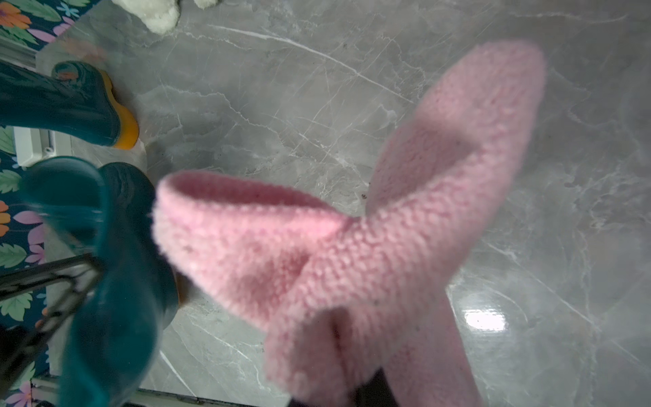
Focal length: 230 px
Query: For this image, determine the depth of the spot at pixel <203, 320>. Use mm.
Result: It's roughly 352 millimetres from the lens.
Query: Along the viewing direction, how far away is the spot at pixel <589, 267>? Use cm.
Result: I'd say 19.1 centimetres.
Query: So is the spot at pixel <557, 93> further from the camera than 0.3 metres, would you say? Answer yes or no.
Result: No
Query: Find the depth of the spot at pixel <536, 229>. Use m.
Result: I'd say 0.204 metres.
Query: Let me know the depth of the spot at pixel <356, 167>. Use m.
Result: I'd estimate 0.266 metres.
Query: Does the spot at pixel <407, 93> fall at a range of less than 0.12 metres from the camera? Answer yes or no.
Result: No
